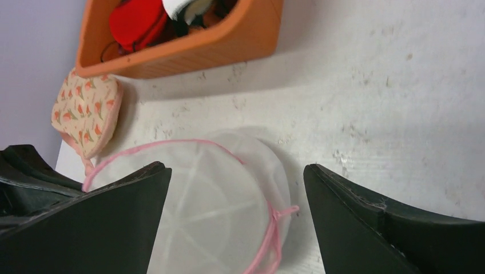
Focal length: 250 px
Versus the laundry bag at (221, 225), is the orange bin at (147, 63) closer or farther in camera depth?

farther

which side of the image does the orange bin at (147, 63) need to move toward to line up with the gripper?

right

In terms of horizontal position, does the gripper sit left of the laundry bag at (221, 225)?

no

